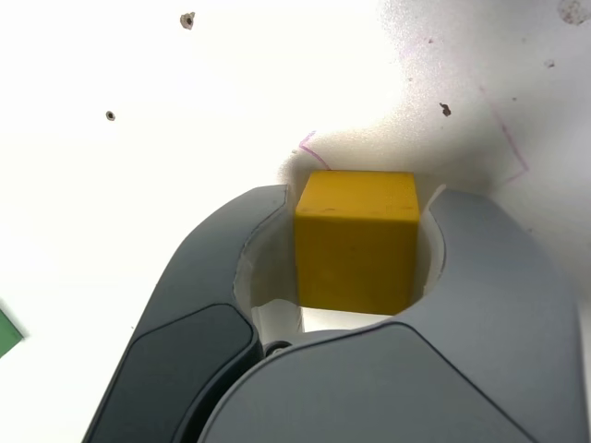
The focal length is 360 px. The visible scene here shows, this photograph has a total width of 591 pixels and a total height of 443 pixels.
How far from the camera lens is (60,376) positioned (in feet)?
0.931

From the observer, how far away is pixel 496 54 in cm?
11.5

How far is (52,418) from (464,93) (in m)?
0.408

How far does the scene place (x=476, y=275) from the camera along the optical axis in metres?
0.072

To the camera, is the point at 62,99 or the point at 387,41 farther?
the point at 62,99

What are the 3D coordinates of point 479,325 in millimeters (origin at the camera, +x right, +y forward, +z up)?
(32, 62, -18)

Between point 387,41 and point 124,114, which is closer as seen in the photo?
point 387,41

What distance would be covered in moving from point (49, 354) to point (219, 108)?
0.249 metres

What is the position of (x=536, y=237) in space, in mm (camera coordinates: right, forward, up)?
(96, 141, -6)

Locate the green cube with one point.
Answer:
(7, 333)

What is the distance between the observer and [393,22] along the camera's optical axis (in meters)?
0.117

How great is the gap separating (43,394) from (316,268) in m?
0.318

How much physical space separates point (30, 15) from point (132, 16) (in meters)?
0.047

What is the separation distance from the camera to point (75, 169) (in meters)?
0.179

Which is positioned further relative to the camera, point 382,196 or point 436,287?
point 382,196

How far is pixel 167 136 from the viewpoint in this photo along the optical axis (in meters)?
0.157

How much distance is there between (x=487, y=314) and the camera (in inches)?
2.50

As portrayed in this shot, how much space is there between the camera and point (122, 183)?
176mm
